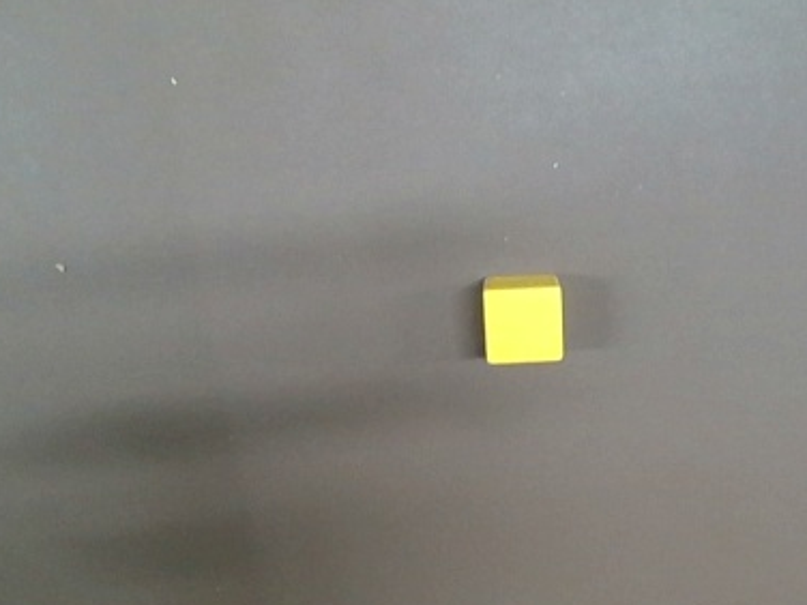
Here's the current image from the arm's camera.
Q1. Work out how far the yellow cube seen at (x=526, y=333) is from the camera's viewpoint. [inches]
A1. 21.3 inches.

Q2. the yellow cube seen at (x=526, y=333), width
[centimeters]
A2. 5.0 centimeters.

